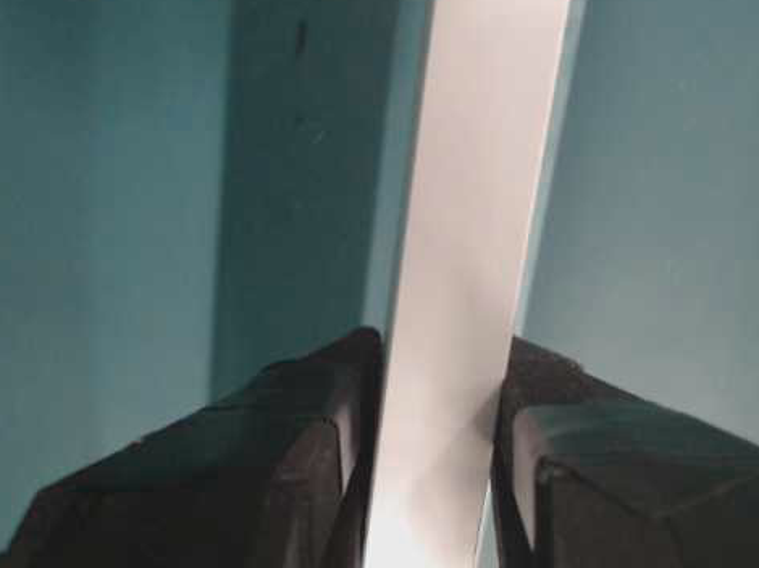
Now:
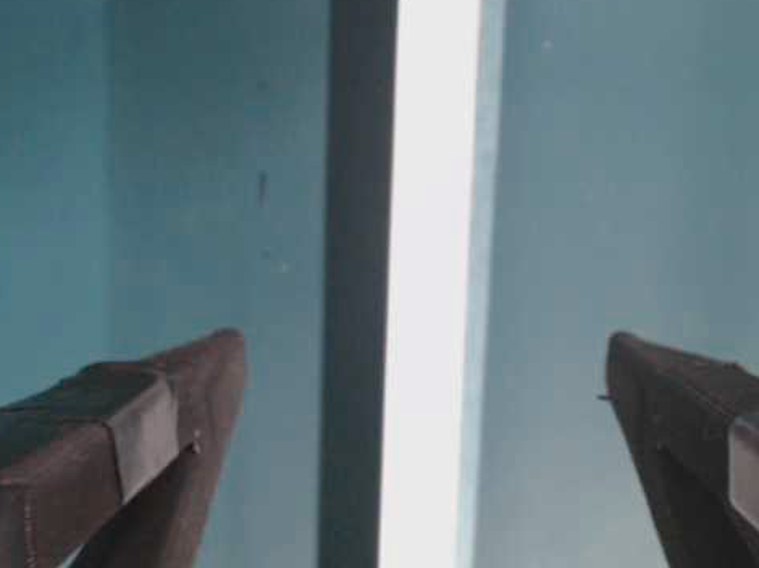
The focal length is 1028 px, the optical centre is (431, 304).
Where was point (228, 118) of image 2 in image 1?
out of view
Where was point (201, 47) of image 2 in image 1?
out of view
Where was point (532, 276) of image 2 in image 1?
[604, 178]
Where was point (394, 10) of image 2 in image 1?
out of view
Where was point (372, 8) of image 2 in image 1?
out of view
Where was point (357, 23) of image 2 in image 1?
out of view
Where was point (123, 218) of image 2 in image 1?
[134, 55]
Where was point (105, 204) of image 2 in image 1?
[113, 35]
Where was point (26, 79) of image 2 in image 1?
out of view
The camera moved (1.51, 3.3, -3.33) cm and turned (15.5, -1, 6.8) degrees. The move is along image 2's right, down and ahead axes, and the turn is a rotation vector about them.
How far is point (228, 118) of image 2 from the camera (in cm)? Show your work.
In image 1: out of view, so can't triangulate
Estimated depth ≈ 23.2 cm
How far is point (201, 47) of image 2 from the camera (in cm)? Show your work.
In image 1: out of view, so can't triangulate
Estimated depth ≈ 23.0 cm
